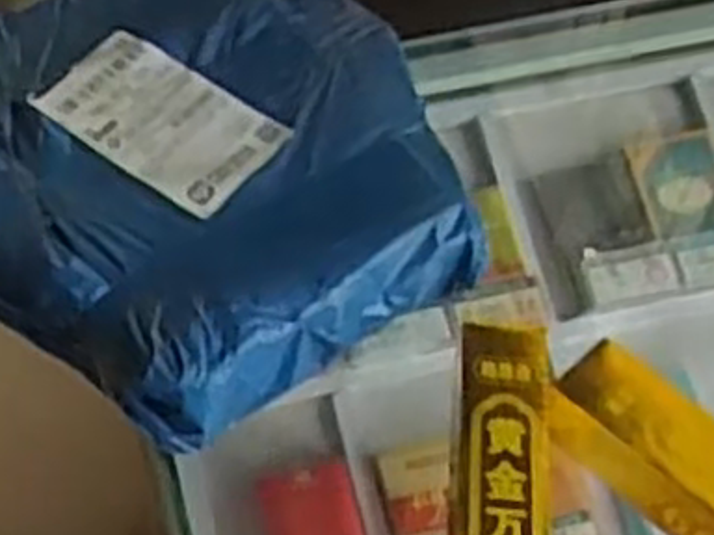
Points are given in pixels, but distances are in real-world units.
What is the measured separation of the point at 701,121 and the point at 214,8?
31.9 cm

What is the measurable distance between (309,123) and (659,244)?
24.4 centimetres

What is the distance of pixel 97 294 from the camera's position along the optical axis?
61.4 centimetres

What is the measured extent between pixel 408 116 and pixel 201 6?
0.450 ft

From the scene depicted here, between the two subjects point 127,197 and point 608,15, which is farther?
point 608,15

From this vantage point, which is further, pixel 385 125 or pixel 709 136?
pixel 709 136

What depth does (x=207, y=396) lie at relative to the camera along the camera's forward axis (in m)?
0.60

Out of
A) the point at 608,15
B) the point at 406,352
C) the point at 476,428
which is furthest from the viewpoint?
the point at 608,15

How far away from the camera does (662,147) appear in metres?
0.82

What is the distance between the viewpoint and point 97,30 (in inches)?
28.01

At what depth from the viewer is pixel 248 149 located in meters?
0.67

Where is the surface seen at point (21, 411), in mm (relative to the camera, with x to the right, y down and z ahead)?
(-366, 156, 1356)

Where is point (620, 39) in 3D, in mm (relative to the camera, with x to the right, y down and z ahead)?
(160, -139, 814)

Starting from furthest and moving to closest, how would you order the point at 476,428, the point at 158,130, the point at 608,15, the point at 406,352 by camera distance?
the point at 608,15
the point at 406,352
the point at 158,130
the point at 476,428

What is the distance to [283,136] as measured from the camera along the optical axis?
67.5 centimetres

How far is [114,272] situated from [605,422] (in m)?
0.25

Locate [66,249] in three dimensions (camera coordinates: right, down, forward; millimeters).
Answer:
(-145, -9, 626)

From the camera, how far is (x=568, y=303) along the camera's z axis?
0.77m

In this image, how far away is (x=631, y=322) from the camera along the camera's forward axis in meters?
0.77

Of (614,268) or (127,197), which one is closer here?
(127,197)

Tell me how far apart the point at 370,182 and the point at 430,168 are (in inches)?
1.33

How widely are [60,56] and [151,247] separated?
14.1 centimetres

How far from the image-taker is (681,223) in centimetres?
80.1
